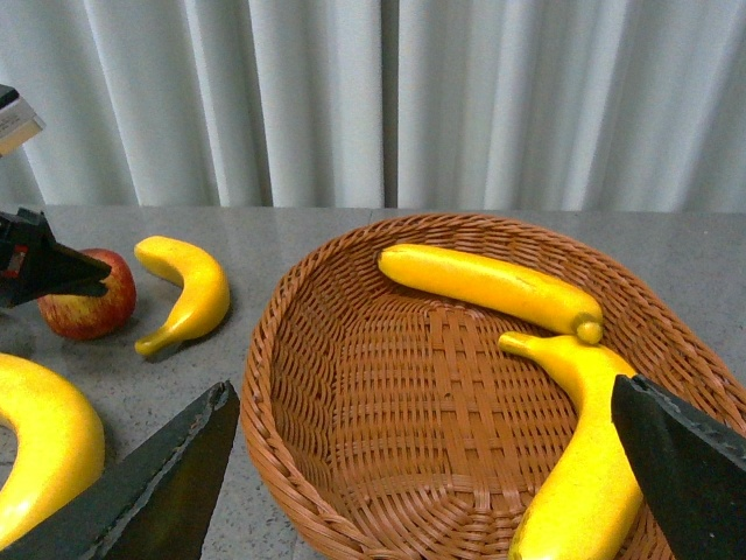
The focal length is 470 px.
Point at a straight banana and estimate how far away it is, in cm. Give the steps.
Pixel: (485, 285)
Endpoints: (383, 249), (602, 320)
Size in pixels = √((602 - 383)² + (320 - 249)²) = 230 px
True size ≈ 17.8 cm
Depth = focal length · true size / size in pixels = 470 · 17.8 / 230 = 36.4 cm
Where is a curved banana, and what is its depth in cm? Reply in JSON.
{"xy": [577, 489], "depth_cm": 20.7}
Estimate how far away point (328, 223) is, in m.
0.601
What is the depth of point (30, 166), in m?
0.664
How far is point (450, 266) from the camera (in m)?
0.379
